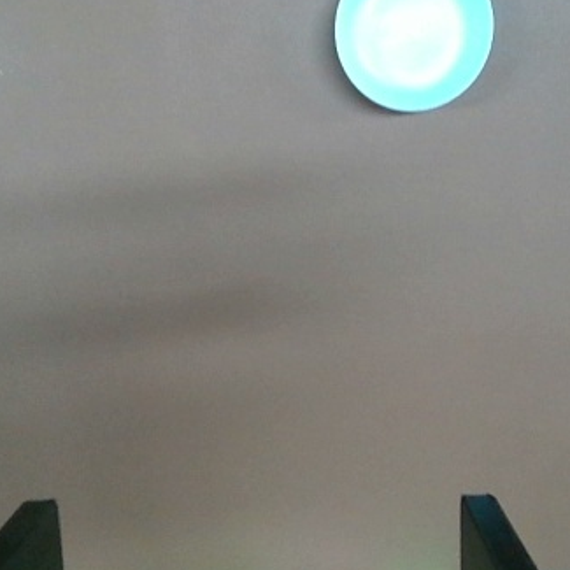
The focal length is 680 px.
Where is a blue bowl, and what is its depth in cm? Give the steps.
Location: (414, 30)
Endpoints: (334, 28), (493, 28)
Apparent span = 493 - 334 = 159 px
Physical span ~ 12.3 cm
Depth = focal length * physical span / apparent span = 680 * 12.3 / 159 = 52.6 cm
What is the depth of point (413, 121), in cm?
57.0
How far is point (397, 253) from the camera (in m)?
0.602
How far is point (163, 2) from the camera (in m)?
0.552
